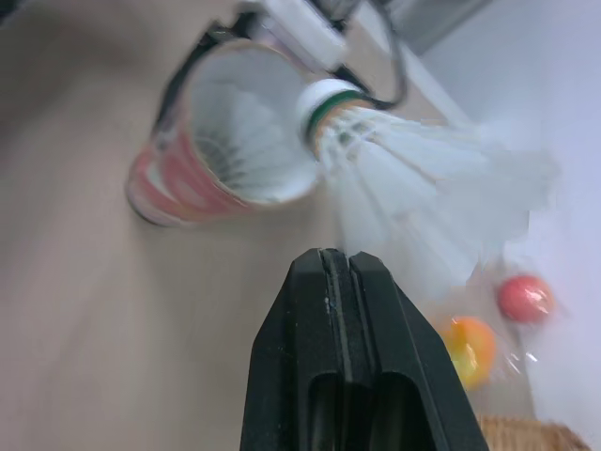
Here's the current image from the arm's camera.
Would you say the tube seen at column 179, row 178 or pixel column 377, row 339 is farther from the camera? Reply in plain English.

I think the tube seen at column 179, row 178.

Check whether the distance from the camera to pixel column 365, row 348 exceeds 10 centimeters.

no

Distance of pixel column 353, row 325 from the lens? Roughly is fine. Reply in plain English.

That's 6 centimeters.

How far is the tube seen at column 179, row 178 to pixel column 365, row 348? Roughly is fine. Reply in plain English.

The distance is about 13 centimeters.

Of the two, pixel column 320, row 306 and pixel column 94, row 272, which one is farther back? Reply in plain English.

That's pixel column 94, row 272.

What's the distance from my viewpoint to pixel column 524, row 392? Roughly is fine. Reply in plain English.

Roughly 53 centimeters.

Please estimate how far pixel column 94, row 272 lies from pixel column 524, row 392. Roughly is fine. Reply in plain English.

The distance is about 58 centimeters.

